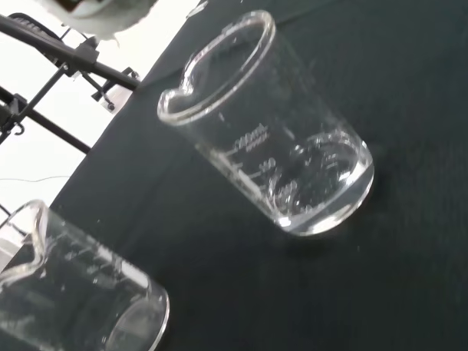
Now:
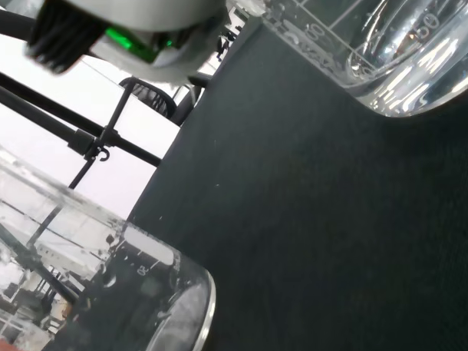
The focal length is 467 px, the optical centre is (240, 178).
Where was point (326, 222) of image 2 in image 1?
[244, 278]
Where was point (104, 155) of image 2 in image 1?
[19, 130]
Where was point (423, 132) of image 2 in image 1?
[298, 244]
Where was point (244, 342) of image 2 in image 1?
[192, 337]
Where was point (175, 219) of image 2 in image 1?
[118, 229]
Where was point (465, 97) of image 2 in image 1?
[318, 234]
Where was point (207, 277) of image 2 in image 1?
[164, 293]
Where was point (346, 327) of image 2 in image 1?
[251, 339]
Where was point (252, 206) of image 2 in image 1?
[193, 247]
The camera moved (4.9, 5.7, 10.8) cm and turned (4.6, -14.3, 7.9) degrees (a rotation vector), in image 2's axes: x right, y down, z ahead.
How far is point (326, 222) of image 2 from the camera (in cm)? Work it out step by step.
Same point in image 1: (244, 278)
Lens distortion: small
Without the rotation = (244, 278) rotated by (-4.6, 14.3, -7.9) degrees = (382, 313)
Parallax in y = 313 - 222 = 91 px
Pixels from centre = 313 - 178 = 135 px
Depth = (focal length * move down - pixels from centre * move ahead) / parallax = (467 * 5.7 - 135 * 10.8) / 91 = (2661.9 - 1458) / 91 = 1203.9 / 91 = 13.2 cm
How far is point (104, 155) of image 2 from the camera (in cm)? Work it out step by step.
Same point in image 1: (19, 130)
Lens distortion: small
Without the rotation = (19, 130) rotated by (-4.6, 14.3, -7.9) degrees = (148, 191)
Parallax in x = 148 - 104 = 44 px
Pixels from centre = 148 - 240 = -92 px
Depth = (focal length * move right - pixels from centre * move ahead) / parallax = (467 * 4.9 - (-92) * 10.8) / 44 = (2288.3 - (-993.6)) / 44 = 3281.9 / 44 = 74.6 cm
